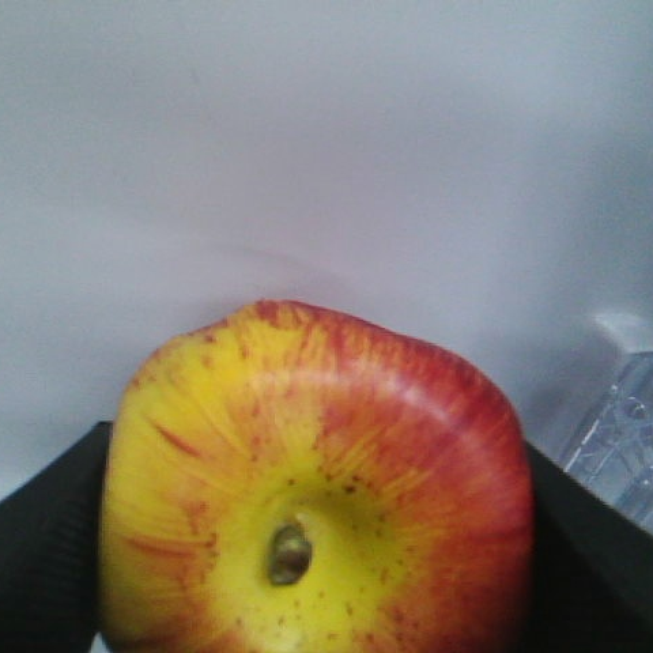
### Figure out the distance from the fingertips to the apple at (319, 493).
2.4 cm

